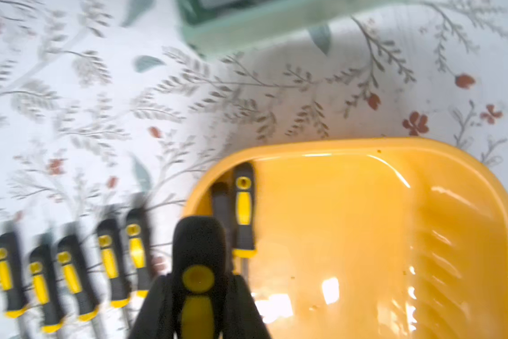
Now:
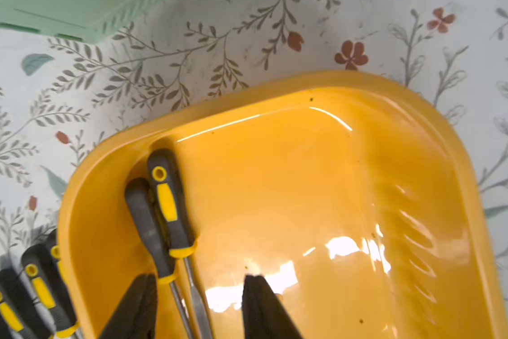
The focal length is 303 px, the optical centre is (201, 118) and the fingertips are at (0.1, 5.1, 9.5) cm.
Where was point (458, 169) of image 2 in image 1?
out of view
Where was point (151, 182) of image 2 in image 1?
[232, 188]
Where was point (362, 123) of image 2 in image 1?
[418, 179]
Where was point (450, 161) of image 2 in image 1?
[504, 227]
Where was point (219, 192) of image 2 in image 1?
[283, 208]
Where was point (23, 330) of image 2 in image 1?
[80, 293]
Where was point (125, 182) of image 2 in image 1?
[213, 184]
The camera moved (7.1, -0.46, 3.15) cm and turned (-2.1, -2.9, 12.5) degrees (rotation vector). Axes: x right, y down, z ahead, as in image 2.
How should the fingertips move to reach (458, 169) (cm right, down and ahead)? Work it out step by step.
In image 1: out of view, so can't triangulate
Depth ≈ 10.5 cm
Right of the camera = (x - centre x) · depth / focal length = (458 - 201) · 10.5 / 303 = 8.9 cm
Down from the camera = (y - centre y) · depth / focal length = (169 - 118) · 10.5 / 303 = 1.8 cm
From the fingertips = (right, down, depth) - fingertips = (8.9, 1.8, 10.5) - (0.1, 5.1, 9.5) = (8.8, -3.3, 1.0) cm
Would closing now pinch that exact spot? no
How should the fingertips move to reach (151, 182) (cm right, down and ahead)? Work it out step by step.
In image 1: (232, 188)
Lens distortion: small
Without the rotation = (232, 188) rotated by (2.1, 2.9, -12.5) degrees = (260, 167)
Disparity in x = 260 - 151 = 109 px
Pixels from centre = 260 - 201 = 59 px
Depth = (focal length · move right - pixels from centre · move ahead) / disparity = (303 · 7.1 - 59 · 3.15) / 109 = (2151.3 - 185.85) / 109 = 1965.45 / 109 = 18.0 cm
Right of the camera ≈ -3.0 cm
Down from the camera ≈ 3.6 cm
From the fingertips = (right, down, depth) - fingertips = (-3.0, 3.6, 18.0) - (0.1, 5.1, 9.5) = (-3.1, -1.5, 8.5) cm
Would closing now pinch that exact spot? no
